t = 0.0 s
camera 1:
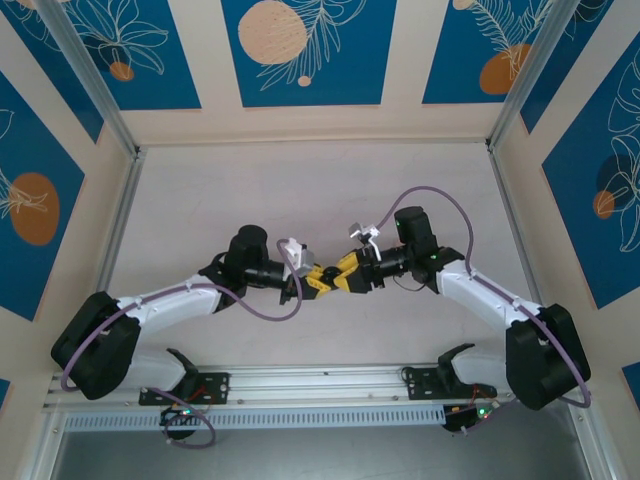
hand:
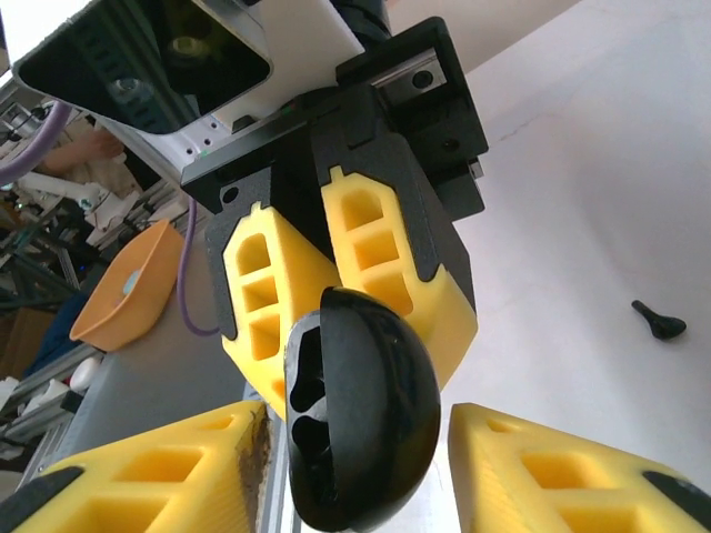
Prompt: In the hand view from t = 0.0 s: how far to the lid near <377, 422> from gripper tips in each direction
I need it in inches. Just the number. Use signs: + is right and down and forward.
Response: +0.1, -0.6, -0.6

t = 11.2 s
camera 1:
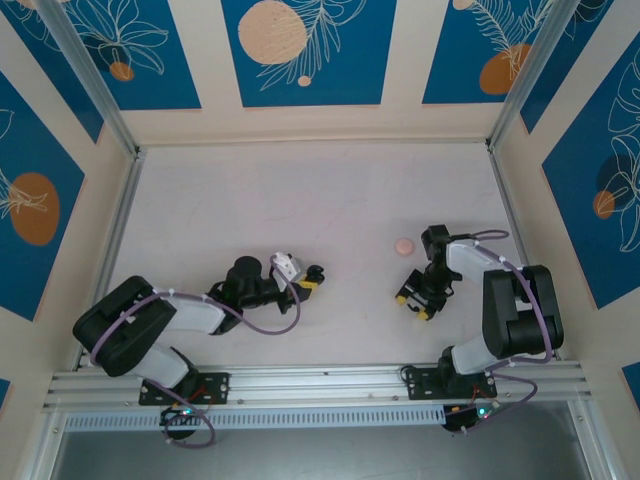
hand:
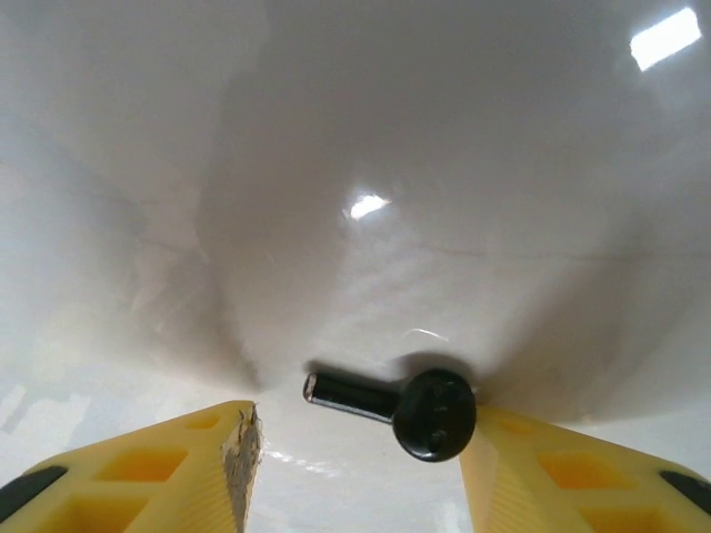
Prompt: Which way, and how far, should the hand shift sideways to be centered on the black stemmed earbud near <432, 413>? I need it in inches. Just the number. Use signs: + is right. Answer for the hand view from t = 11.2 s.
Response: +0.5

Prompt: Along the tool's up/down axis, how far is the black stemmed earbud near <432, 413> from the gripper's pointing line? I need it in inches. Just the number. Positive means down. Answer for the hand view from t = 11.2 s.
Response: -0.5

